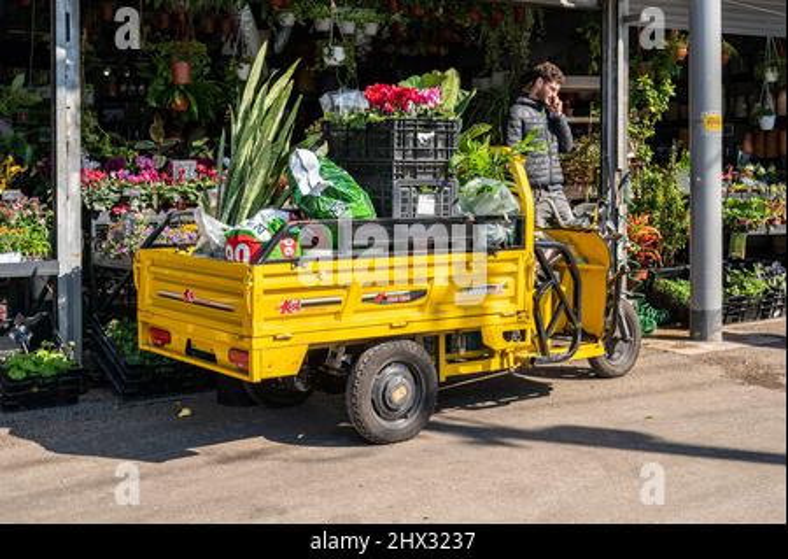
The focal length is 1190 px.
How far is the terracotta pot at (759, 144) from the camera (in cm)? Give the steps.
Opposite edges: (761, 131), (758, 157)
True size ≈ 31.8 cm
Size in pixels = √((761 - 758)² + (157 - 131)²) = 26 px
Distance = focal length × true size / size in pixels = 1190 × 31.8 / 26 = 1455.5 cm
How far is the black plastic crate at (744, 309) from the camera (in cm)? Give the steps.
Opposite edges: (723, 311), (759, 307)
True size ≈ 33.3 cm
Size in pixels = √((759 - 723)² + (311 - 307)²) = 36 px
Distance = focal length × true size / size in pixels = 1190 × 33.3 / 36 = 1100.8 cm
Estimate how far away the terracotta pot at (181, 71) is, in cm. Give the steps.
Opposite edges: (181, 60), (181, 85)
True size ≈ 21.4 cm
Size in pixels = 85 - 60 = 25 px
Distance = focal length × true size / size in pixels = 1190 × 21.4 / 25 = 1018.6 cm
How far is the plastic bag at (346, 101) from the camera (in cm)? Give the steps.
Opposite edges: (320, 104), (366, 99)
True size ≈ 30.0 cm
Size in pixels = √((366 - 320)² + (104 - 99)²) = 46 px
Distance = focal length × true size / size in pixels = 1190 × 30.0 / 46 = 776.1 cm
